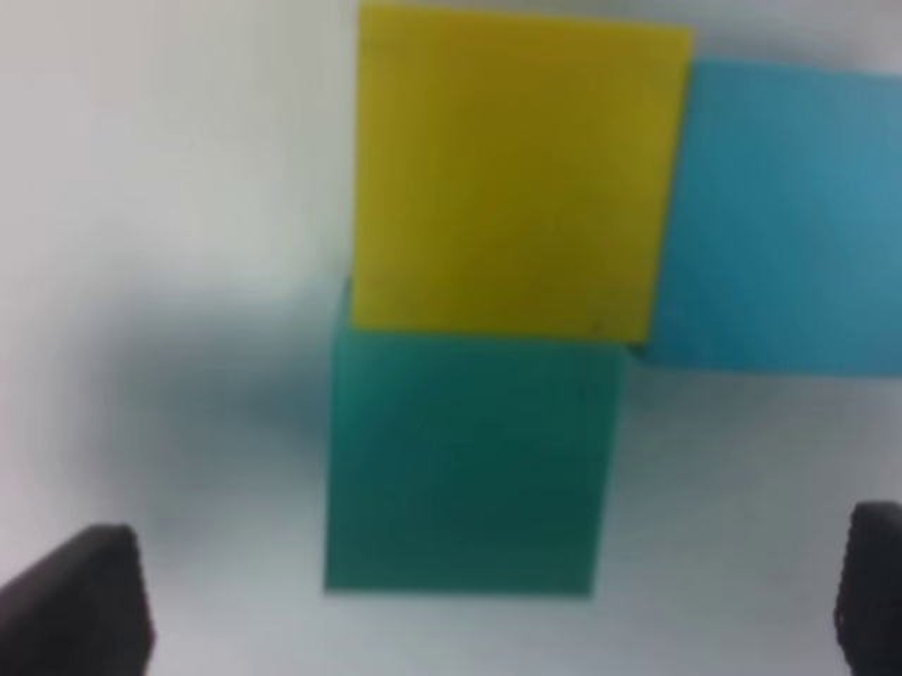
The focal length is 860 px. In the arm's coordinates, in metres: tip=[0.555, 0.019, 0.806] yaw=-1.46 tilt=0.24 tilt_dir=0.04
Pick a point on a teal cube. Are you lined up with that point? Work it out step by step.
Teal cube: at (472, 458)
Going straight down, the gripper lands at: (469, 537)
Offset right in the picture: about 0.000 m
Offset up in the picture: about 0.012 m
Picture right, in the arm's axes = (cos(yaw), sin(yaw)) = (cos(-1.46), sin(-1.46)) = (0.111, -0.994)
Picture up, in the arm's axes = (-sin(yaw), cos(yaw)) = (0.994, 0.111)
Move = offset right * picture right + offset up * picture up = 0.000 * (0.111, -0.994) + 0.012 * (0.994, 0.111) = (0.012, 0.001) m
Target = tip + move = (0.555, 0.019) + (0.012, 0.001) = (0.567, 0.020) m
Distance to move = sqrt(0.012^2 + 0.001^2) = 0.012 m
Lined up (within 0.02 m)? 0.012 < 0.02, so yes
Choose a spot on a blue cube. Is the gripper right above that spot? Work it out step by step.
Blue cube: at (781, 211)
Going straight down, the gripper lands at: (469, 537)
Offset right in the picture: about 0.042 m
Offset up in the picture: about 0.047 m
Picture right, in the arm's axes = (cos(yaw), sin(yaw)) = (cos(-1.46), sin(-1.46)) = (0.111, -0.994)
Picture up, in the arm's axes = (-sin(yaw), cos(yaw)) = (0.994, 0.111)
Move = offset right * picture right + offset up * picture up = 0.042 * (0.111, -0.994) + 0.047 * (0.994, 0.111) = (0.051, -0.037) m
Target = tip + move = (0.555, 0.019) + (0.051, -0.037) = (0.606, -0.018) m
Distance to move = sqrt(0.051^2 + (-0.037)^2) = 0.063 m
Lined up (within 0.02 m)? 0.063 >= 0.02, so no
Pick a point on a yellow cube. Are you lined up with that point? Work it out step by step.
Yellow cube: at (515, 171)
Going straight down, the gripper lands at: (469, 537)
Offset right in the picture: about 0.005 m
Offset up in the picture: about 0.052 m
Picture right, in the arm's axes = (cos(yaw), sin(yaw)) = (cos(-1.46), sin(-1.46)) = (0.111, -0.994)
Picture up, in the arm's axes = (-sin(yaw), cos(yaw)) = (0.994, 0.111)
Move = offset right * picture right + offset up * picture up = 0.005 * (0.111, -0.994) + 0.052 * (0.994, 0.111) = (0.052, 0.001) m
Target = tip + move = (0.555, 0.019) + (0.052, 0.001) = (0.607, 0.020) m
Distance to move = sqrt(0.052^2 + 0.001^2) = 0.052 m
Lined up (within 0.02 m)? 0.052 >= 0.02, so no
